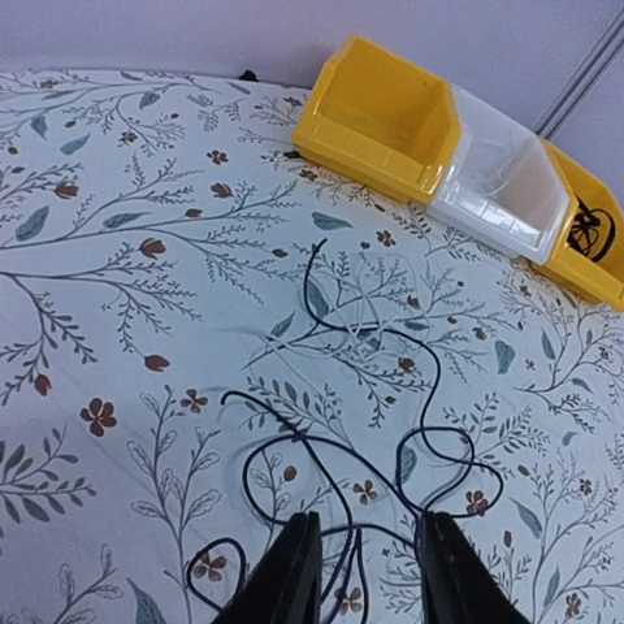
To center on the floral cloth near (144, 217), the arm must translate left.
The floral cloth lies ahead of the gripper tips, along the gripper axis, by 0.178m.
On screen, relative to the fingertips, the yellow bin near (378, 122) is higher.
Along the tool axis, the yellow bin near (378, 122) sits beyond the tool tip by 0.435m.
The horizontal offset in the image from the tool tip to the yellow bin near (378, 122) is 0.007m to the right.
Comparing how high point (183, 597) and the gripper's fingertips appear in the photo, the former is lower.
